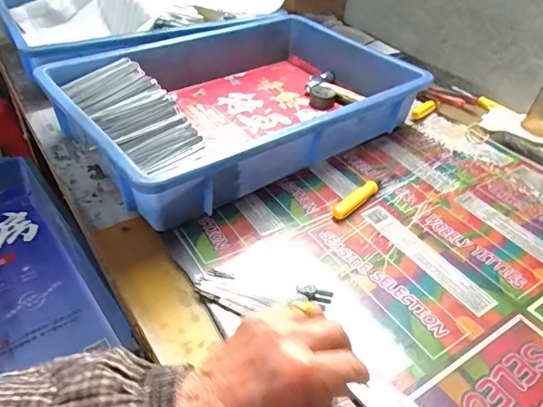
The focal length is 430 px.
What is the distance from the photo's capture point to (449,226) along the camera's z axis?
0.470 metres

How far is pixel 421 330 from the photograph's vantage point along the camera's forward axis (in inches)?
14.47

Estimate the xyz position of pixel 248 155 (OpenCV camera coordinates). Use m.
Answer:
(-0.023, -0.047, 0.422)

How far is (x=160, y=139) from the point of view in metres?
0.465

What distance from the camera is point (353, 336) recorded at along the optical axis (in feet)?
1.151

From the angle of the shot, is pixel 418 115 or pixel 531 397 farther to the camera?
pixel 418 115

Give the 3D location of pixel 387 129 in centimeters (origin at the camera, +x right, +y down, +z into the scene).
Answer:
(15.9, -10.2, 59.6)

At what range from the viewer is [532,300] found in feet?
1.315

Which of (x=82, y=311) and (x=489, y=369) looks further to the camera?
(x=82, y=311)

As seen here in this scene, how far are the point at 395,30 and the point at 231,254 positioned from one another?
0.575 metres

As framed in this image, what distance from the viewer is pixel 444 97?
0.644 metres

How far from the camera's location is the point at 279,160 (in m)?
0.465

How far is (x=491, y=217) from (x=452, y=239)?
6.7 centimetres

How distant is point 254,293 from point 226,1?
2.307ft

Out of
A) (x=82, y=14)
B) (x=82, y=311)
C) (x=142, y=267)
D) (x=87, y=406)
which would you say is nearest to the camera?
(x=87, y=406)

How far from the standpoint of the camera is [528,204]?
0.510 meters

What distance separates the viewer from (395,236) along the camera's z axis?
45.5 centimetres

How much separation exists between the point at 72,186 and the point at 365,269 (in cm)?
33.0

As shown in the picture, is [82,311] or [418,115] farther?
[418,115]

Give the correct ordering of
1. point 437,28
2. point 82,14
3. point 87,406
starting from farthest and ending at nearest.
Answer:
point 82,14, point 437,28, point 87,406

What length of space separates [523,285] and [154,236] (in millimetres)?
361

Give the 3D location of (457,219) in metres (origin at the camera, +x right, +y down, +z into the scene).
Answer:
(0.206, 0.018, 0.480)

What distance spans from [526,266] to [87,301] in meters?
0.509
